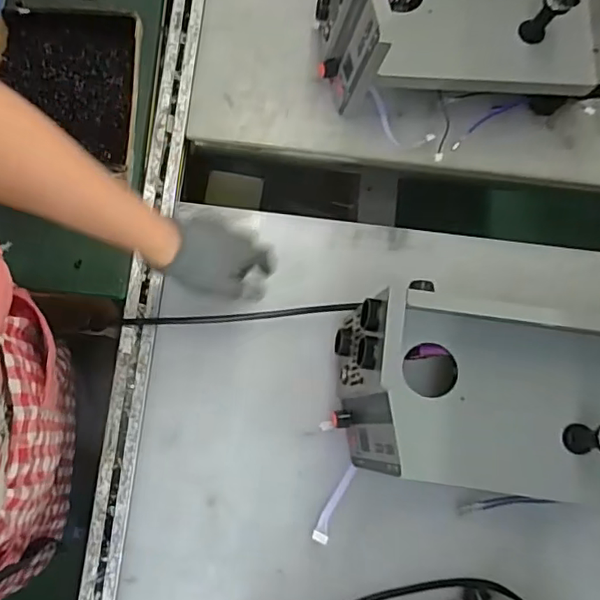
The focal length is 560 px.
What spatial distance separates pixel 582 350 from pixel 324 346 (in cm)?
24.7

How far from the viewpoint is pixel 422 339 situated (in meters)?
0.593

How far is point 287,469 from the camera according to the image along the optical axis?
0.615 meters

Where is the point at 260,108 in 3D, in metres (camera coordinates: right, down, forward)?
(-0.056, -0.238, 0.716)

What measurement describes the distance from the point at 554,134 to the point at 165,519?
0.653m

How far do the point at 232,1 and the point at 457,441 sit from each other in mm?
599

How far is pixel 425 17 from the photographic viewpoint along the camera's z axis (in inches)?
26.55

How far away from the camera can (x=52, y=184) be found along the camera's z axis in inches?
15.69

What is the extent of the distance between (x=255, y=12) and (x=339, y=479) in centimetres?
58.9

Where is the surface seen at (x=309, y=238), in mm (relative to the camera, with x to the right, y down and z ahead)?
(5, -72, 691)

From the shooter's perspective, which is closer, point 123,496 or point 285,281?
point 123,496

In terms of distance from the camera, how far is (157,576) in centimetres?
57.2

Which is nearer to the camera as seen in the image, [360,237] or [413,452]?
[413,452]

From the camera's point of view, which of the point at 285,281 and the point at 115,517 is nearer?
the point at 115,517

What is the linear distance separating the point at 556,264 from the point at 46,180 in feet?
1.959

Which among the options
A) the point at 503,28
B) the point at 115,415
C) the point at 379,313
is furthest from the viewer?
the point at 503,28

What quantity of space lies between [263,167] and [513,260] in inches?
15.98

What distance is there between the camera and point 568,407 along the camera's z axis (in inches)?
23.61

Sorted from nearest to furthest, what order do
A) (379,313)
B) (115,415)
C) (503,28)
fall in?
(379,313) → (115,415) → (503,28)

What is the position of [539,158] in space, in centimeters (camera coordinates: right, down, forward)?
(28.1, -17.0, 76.8)

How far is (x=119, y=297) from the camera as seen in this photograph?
62.9 centimetres

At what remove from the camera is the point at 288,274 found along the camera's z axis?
66.4cm

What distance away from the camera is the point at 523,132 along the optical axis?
76.8 centimetres
